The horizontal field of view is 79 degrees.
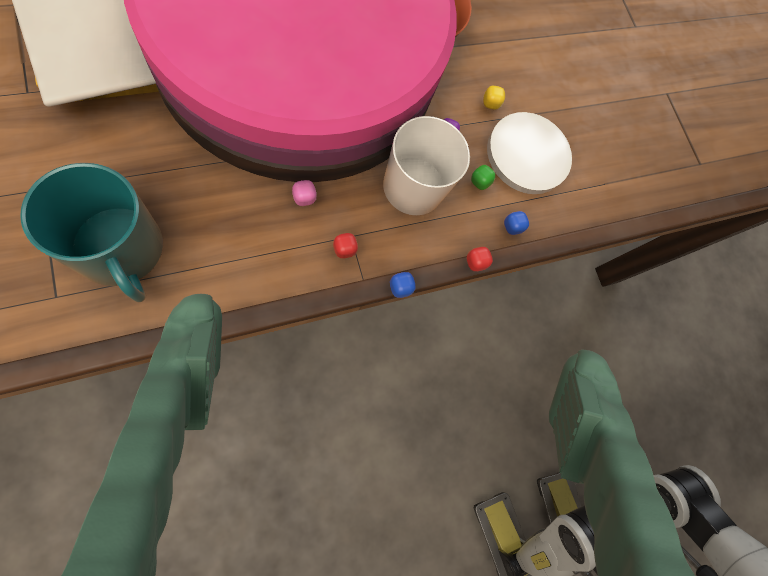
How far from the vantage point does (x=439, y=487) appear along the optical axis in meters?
1.293

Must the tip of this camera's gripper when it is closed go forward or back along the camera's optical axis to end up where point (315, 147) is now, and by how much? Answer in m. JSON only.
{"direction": "forward", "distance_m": 0.340}

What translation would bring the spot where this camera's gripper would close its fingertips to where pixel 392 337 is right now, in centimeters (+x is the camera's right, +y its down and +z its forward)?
(2.3, 12.1, 120.6)

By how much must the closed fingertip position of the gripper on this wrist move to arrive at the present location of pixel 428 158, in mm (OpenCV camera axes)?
(56, -199, 438)

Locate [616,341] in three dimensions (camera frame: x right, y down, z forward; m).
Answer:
(0.763, 0.175, 1.515)

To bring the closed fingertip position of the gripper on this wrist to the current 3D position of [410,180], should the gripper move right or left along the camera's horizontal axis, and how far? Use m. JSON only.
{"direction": "right", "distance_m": 0.027}

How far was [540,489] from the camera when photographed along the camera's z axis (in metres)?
1.325

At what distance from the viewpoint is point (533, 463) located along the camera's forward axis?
1.360m

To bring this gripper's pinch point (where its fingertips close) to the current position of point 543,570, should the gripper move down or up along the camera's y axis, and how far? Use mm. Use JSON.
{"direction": "down", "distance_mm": 569}

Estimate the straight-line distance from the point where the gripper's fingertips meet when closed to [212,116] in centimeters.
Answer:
42.1

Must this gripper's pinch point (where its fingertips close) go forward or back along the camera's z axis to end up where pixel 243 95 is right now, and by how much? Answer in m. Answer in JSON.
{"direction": "forward", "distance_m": 0.303}

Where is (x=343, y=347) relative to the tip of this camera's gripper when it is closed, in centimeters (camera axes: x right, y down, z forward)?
(-12.1, 14.6, 117.1)

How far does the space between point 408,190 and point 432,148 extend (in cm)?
8.9

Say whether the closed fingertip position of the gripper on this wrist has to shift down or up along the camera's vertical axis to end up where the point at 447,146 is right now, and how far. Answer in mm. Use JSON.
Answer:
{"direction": "up", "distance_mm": 203}

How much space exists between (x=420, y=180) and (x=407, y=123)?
92mm

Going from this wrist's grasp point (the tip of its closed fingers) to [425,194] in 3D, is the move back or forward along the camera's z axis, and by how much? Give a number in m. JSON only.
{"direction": "forward", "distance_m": 0.364}

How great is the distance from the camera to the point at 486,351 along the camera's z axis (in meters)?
1.423

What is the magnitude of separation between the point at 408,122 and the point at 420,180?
93 mm

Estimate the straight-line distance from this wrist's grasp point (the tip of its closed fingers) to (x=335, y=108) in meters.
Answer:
0.391

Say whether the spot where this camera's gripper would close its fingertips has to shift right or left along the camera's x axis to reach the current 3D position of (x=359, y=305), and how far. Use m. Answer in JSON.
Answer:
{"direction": "left", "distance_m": 0.032}
